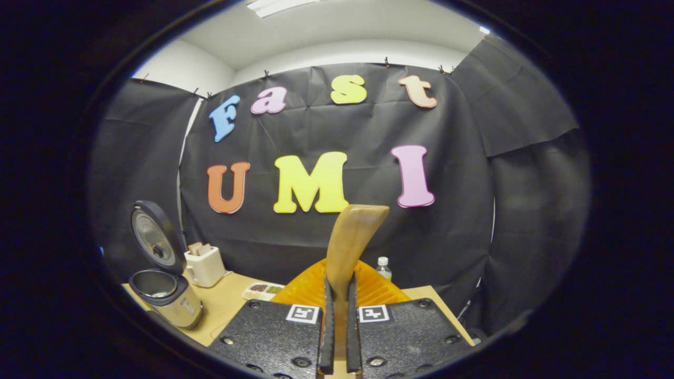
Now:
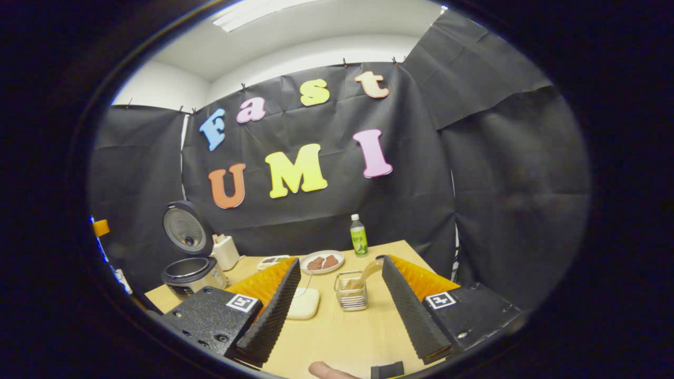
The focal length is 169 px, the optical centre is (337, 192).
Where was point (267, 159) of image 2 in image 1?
[278, 162]
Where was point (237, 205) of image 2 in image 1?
[233, 211]
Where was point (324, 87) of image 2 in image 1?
[361, 85]
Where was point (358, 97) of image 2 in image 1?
[401, 102]
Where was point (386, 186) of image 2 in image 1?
[420, 218]
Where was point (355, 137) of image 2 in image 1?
[393, 151]
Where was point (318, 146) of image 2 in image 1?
[344, 156]
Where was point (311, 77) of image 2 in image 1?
[347, 72]
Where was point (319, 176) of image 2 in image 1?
[340, 195]
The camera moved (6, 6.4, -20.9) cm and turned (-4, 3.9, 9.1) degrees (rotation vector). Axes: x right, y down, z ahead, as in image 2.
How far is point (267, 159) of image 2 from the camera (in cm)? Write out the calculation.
Same point in image 1: (278, 162)
Lens distortion: too large to triangulate
Depth by eye ≈ 92.6 cm
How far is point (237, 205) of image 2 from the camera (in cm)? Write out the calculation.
Same point in image 1: (233, 211)
Lens distortion: too large to triangulate
Depth by eye ≈ 91.9 cm
